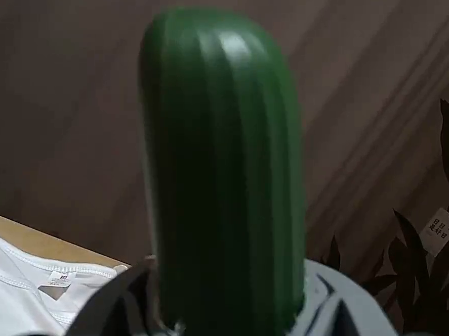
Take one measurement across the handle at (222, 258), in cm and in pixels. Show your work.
Physical size: about 2.8 cm
Edge pixels: (156, 264), (305, 251)
Apparent size = sqrt((305 - 156)^2 + (264 - 251)^2) = 150 px
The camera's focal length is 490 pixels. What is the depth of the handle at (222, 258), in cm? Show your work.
Distance from the camera = focal length * physical size / apparent size = 490 * 2.8 / 150 = 9.1 cm
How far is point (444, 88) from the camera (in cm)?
159.8
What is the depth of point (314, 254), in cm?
159.6
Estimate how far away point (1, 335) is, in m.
0.347
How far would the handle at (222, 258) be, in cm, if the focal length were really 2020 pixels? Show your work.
Distance from the camera = focal length * physical size / apparent size = 2020 * 2.8 / 150 = 37.7 cm
